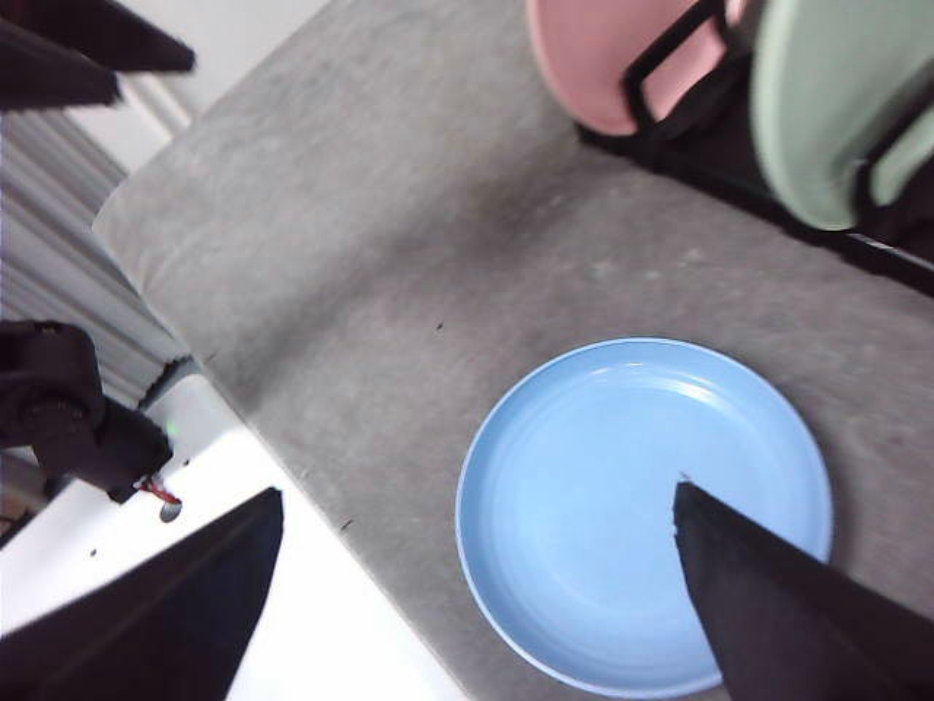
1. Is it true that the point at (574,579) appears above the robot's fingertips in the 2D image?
no
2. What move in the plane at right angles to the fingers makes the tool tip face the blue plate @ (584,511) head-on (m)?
right 0.061, then down 0.155
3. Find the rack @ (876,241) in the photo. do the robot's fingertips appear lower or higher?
lower
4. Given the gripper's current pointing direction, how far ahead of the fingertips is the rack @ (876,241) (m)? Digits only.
0.281
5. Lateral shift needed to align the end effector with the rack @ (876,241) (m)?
right 0.234
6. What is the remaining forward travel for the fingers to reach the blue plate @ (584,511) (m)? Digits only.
0.218
